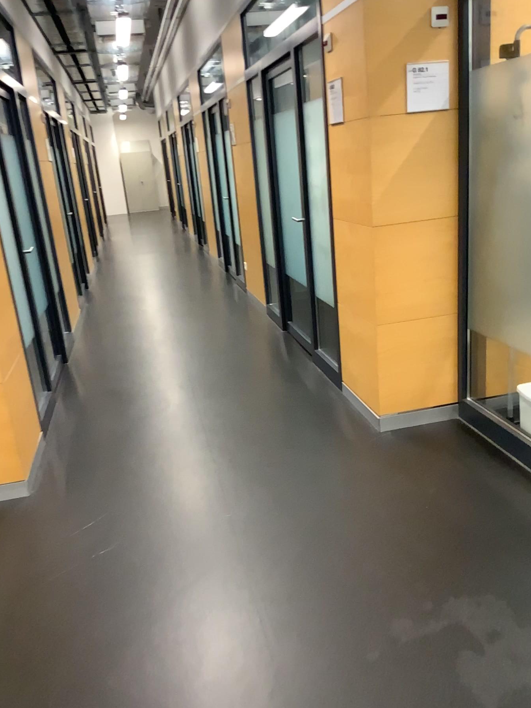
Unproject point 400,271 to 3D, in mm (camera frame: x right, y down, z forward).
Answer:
(675, -411, 3116)

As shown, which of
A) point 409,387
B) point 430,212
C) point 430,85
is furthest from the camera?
point 409,387

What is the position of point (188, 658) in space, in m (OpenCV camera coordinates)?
(-0.24, 0.93, 1.94)

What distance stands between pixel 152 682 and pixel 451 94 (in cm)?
268

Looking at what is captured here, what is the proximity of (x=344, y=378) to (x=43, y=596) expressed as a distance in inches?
78.4

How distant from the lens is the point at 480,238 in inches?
122

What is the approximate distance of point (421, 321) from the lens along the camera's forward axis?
10.6 ft

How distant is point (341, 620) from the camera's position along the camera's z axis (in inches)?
80.4

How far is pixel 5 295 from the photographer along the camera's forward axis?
9.93 feet

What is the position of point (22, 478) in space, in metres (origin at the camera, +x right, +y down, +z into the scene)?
(-1.18, 0.61, 3.06)

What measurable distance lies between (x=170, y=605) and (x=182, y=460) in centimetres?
108

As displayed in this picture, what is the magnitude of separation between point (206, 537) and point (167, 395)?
164 centimetres

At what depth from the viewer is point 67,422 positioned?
12.5 ft

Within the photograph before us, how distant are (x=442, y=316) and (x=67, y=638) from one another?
2267 millimetres

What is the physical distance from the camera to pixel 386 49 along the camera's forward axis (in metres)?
2.79

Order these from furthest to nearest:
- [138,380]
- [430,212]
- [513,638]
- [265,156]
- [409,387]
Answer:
[265,156]
[138,380]
[409,387]
[430,212]
[513,638]

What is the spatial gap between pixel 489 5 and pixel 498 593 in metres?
2.54

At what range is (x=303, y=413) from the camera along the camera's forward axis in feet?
12.0

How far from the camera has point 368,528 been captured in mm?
2517

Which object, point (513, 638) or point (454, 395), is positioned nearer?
point (513, 638)

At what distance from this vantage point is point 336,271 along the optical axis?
327cm

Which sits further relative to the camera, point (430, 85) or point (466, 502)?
point (430, 85)

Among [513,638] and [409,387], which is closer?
[513,638]
